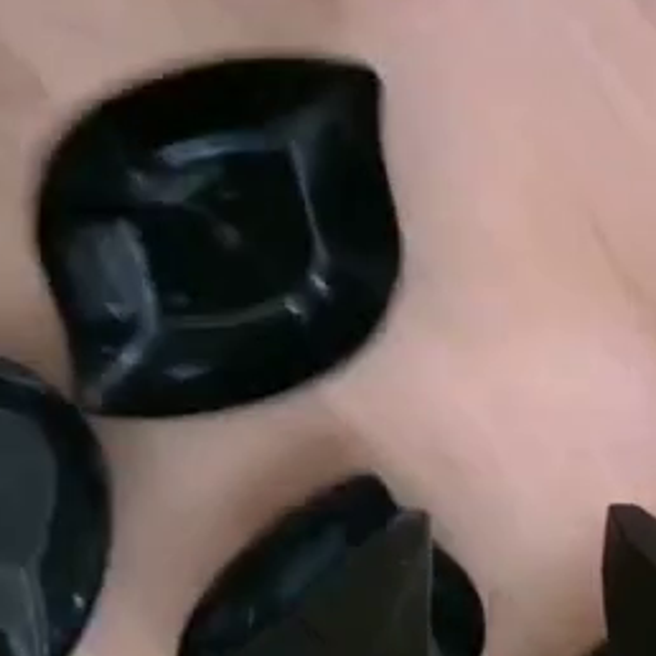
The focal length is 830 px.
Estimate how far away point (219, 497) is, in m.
0.238
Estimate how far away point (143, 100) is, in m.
0.183
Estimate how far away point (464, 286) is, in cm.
23.5
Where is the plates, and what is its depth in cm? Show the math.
Pixel: (214, 230)
Edges: (41, 261), (391, 212)
Size in pixels = √((391 - 41)² + (261 - 212)²) = 353 px
Actual size ≈ 8.2 cm
Distance from the camera = focal length · actual size / size in pixels = 830 · 8.2 / 353 = 19.3 cm
